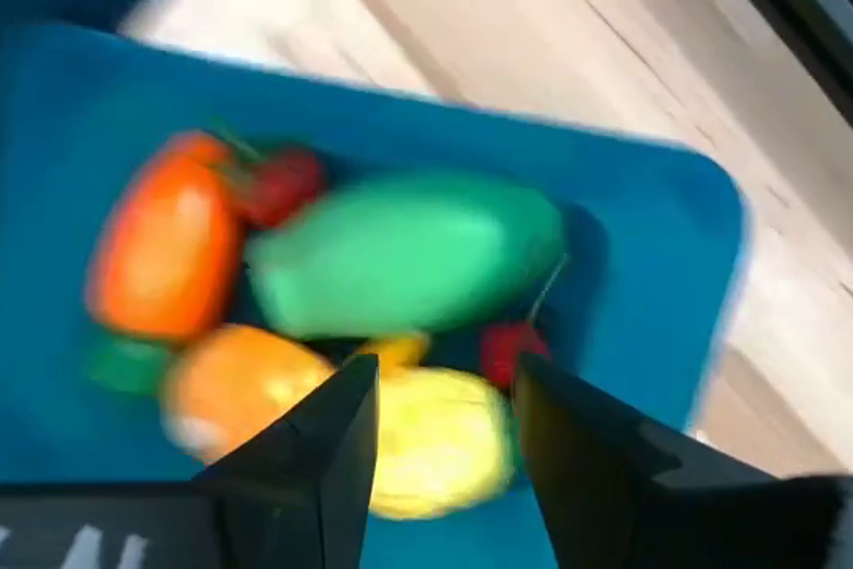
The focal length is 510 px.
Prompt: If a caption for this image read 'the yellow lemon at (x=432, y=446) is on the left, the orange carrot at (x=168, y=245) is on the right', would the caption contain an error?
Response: yes

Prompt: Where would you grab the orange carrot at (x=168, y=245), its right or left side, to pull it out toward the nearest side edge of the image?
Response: left

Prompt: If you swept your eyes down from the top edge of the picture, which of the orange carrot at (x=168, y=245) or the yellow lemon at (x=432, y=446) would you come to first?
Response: the orange carrot

